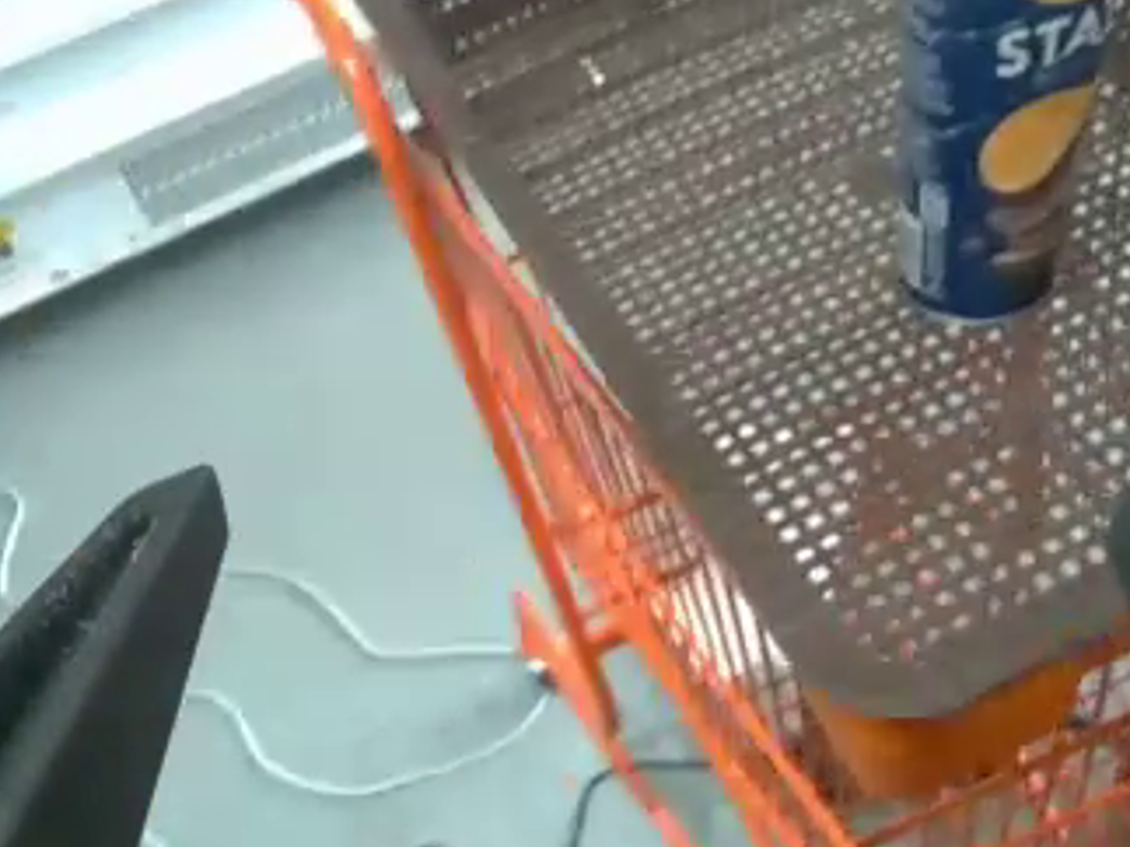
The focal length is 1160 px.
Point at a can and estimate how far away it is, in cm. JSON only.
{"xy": [1002, 117], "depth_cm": 38.5}
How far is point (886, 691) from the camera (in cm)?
34.2
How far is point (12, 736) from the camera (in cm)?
9.3
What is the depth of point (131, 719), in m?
0.104
